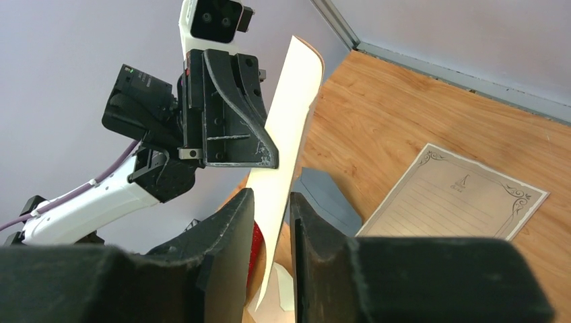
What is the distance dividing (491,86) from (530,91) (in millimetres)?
60

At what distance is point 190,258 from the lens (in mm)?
67

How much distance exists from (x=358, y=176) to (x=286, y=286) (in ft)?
0.871

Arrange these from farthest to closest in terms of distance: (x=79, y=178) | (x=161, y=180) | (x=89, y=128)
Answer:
(x=79, y=178) > (x=89, y=128) > (x=161, y=180)

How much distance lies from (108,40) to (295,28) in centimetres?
43.9

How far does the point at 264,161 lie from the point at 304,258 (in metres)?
0.141

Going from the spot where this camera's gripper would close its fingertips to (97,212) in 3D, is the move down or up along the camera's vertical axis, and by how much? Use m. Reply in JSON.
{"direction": "down", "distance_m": 0.051}

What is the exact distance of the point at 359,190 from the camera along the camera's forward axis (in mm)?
570

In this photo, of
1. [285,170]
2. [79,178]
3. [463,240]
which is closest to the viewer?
[463,240]

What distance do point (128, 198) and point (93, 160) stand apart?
18.32 inches

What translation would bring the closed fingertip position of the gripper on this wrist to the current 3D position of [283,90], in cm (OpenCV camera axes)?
(0.7, -6.4, 4.1)

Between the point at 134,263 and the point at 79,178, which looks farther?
the point at 79,178

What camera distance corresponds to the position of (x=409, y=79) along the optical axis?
0.612 m

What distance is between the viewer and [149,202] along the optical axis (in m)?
0.369

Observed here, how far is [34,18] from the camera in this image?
0.551 m

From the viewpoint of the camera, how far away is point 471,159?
1.496ft

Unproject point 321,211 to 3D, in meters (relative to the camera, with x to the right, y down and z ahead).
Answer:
(0.082, 0.109, 0.609)

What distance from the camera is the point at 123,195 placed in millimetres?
359

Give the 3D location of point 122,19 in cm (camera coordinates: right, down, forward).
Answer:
(-33.7, -29.6, 60.5)

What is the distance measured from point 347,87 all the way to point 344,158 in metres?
0.211

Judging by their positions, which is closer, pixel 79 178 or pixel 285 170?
pixel 285 170

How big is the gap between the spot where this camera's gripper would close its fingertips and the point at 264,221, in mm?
71

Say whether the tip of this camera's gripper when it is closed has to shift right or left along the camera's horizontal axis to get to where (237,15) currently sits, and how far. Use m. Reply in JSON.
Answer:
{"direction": "left", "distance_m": 0.036}

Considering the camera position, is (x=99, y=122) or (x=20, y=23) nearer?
(x=20, y=23)

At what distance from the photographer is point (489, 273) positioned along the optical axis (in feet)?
0.102

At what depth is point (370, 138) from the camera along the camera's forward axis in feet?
2.003

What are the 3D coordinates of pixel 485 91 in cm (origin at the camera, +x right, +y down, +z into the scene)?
(35.4, -11.9, 50.0)
